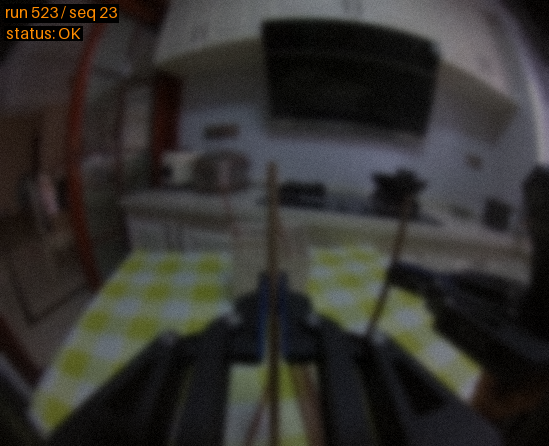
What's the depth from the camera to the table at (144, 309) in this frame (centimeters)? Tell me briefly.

Maybe 34.1 centimetres.

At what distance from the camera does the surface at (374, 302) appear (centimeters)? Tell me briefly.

The surface at (374, 302) sits about 40.3 centimetres away.

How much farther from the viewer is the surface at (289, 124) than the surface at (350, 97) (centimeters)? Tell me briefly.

The gap is 20.5 centimetres.

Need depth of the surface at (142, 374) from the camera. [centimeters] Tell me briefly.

That's 4.8 centimetres.

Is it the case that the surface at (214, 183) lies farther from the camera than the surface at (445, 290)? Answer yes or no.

yes

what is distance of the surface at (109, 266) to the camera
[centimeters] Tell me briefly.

102.1 centimetres, roughly.

